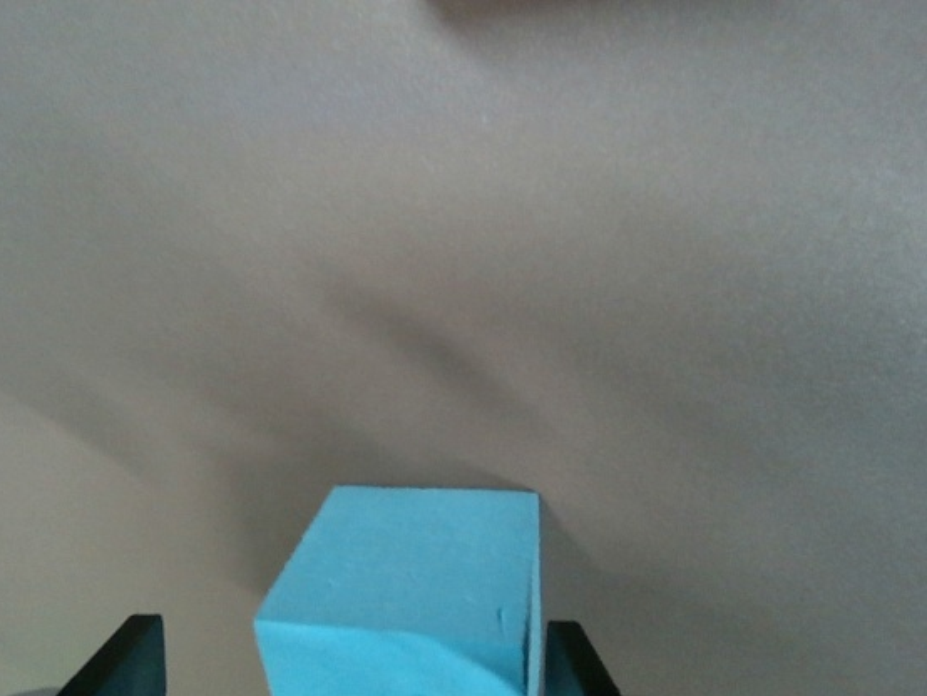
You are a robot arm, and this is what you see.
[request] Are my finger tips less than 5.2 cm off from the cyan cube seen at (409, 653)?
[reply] Yes.
